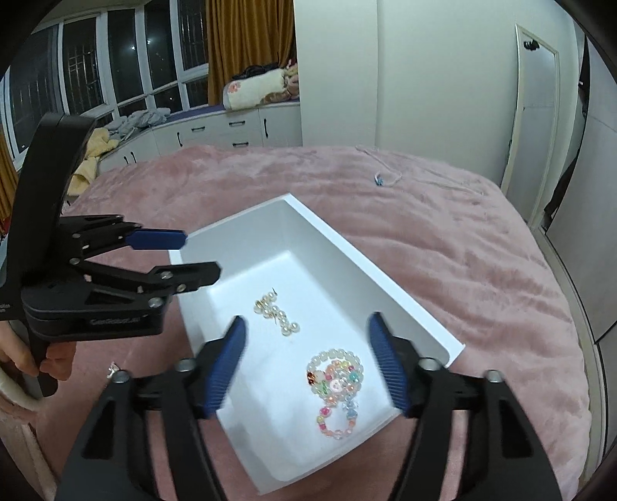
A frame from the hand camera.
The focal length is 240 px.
The depth of the point at (x=432, y=197) is 462 millimetres.
Measured from the camera, the closer of the point at (x=143, y=186) and the point at (x=231, y=298) is the point at (x=231, y=298).
As the crow flies, the point at (x=272, y=419) to the point at (x=231, y=298) is 181 millimetres.
